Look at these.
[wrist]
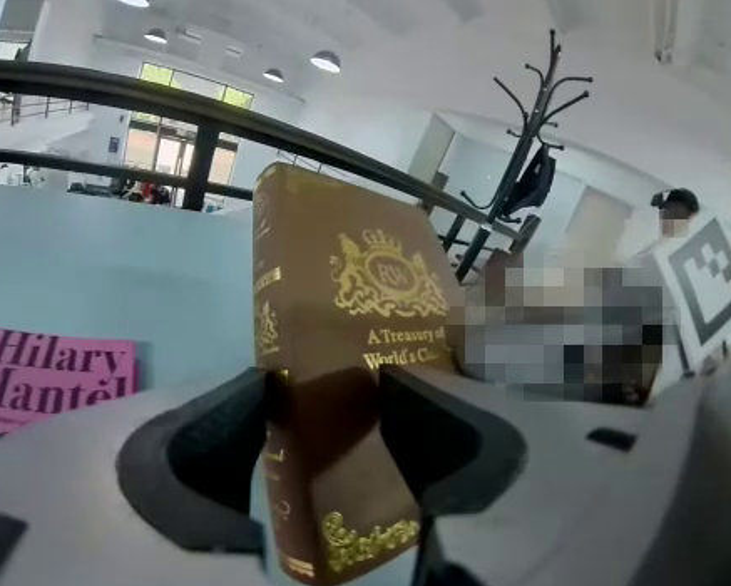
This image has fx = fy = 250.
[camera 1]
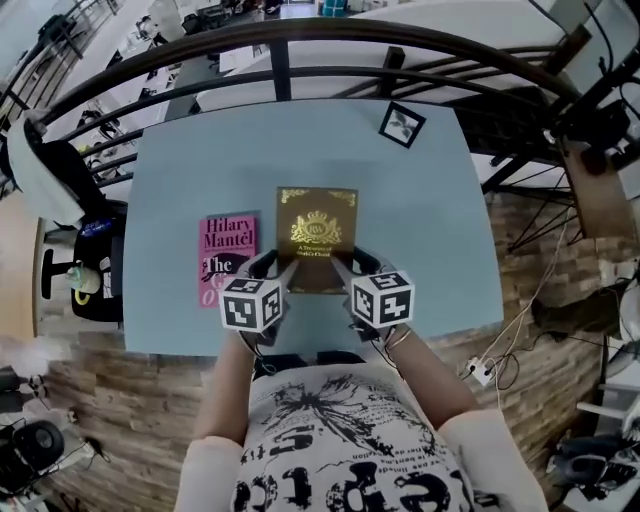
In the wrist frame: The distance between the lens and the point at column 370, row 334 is 11.9 cm.
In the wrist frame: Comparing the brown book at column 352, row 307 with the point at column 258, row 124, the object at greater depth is the point at column 258, row 124.
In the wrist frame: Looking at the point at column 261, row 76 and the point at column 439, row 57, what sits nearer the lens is the point at column 439, row 57.
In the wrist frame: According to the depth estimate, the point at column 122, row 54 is 237.8 cm from the camera.
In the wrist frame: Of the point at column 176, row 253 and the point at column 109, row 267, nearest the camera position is the point at column 109, row 267.
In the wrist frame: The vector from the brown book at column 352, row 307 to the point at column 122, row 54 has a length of 777.3 cm.
